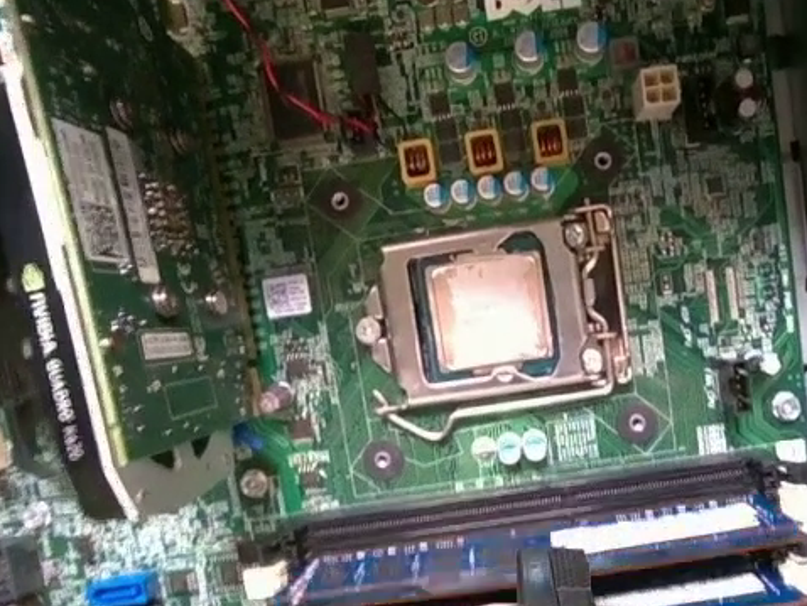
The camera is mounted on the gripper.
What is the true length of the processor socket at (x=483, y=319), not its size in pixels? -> 7.3 centimetres
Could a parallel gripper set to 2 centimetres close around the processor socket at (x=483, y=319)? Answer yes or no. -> no
